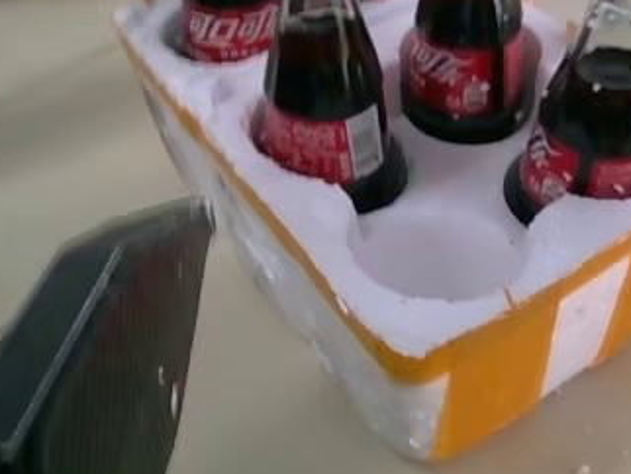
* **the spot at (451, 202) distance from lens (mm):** 334
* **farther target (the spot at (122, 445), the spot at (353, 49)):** spot at (353, 49)
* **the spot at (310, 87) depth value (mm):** 293
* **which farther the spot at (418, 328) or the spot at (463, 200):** spot at (463, 200)
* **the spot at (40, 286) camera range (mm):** 74
